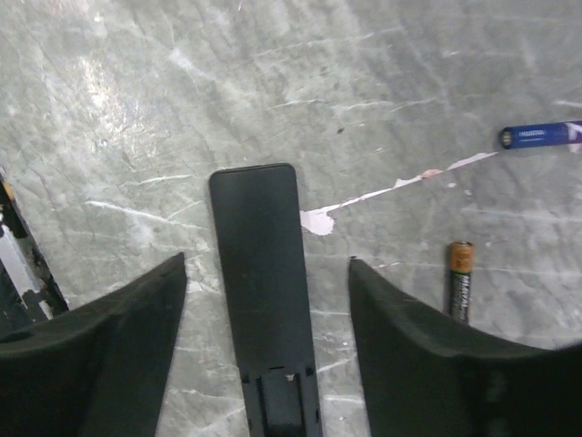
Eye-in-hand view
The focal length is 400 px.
1. Estimate the real-world distance between point column 254, row 34 and point column 420, row 386. A rough figure will do.
150 millimeters
2. If you stretched a string from point column 489, row 230 straight to point column 565, row 152, how long would it be? A rough figure will do.
50 millimeters
3. Who's closer to the camera, point column 505, row 200 or point column 420, row 386?
point column 420, row 386
4. What depth does the camera see point column 179, row 164 at? A rough figure will do.
177 millimeters
5. Camera-to-point column 565, row 152 range? A rough figure will do.
189 millimeters
6. Can you tell me whether point column 254, row 34 or point column 489, row 230 is closer to the camera?
point column 254, row 34
